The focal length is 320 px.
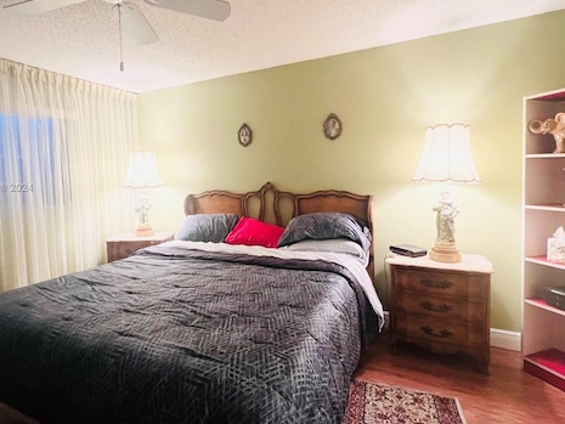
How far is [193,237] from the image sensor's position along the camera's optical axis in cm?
304

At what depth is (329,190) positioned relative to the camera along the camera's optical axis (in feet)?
9.78

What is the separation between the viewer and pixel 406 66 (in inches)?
102

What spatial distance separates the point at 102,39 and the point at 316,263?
2.25 meters

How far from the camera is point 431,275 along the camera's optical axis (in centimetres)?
227

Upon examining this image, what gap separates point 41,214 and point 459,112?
368cm

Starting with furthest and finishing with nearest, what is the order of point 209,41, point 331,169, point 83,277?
point 331,169 > point 209,41 > point 83,277

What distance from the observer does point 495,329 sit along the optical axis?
2560 millimetres

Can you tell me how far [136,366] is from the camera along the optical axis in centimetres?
116

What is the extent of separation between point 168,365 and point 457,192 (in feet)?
7.75

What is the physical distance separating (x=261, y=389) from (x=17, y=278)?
276 centimetres

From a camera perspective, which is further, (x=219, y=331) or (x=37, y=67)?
(x=37, y=67)

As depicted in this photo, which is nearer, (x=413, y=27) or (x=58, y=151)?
(x=413, y=27)

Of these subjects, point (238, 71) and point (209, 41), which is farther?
point (238, 71)

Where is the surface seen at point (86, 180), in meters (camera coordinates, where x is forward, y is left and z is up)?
(3.29, 2.07, 0.34)

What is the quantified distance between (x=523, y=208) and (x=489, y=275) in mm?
502

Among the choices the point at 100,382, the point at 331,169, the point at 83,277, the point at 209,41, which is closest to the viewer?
the point at 100,382

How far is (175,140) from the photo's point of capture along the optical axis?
3640 mm

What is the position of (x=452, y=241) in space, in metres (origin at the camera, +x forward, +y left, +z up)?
(2.35, -1.18, -0.19)

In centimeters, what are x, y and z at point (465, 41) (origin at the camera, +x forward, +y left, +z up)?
(240, -137, 128)

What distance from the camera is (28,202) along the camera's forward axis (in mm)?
2754

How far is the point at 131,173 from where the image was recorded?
3.35 m

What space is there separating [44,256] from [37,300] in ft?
5.13
